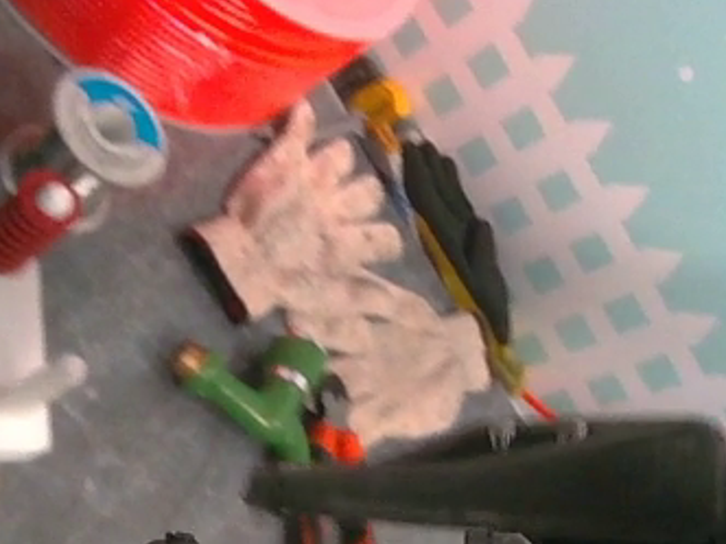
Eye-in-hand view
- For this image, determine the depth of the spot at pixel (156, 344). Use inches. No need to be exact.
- 19 inches.
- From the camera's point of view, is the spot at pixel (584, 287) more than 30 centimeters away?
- Yes.
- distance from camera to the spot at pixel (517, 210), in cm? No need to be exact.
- 80 centimeters.
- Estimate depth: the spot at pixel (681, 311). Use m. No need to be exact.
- 0.75 meters.
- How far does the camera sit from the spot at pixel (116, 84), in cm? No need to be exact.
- 45 centimeters.
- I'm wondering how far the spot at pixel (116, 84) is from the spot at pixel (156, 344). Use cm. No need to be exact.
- 14 centimeters.
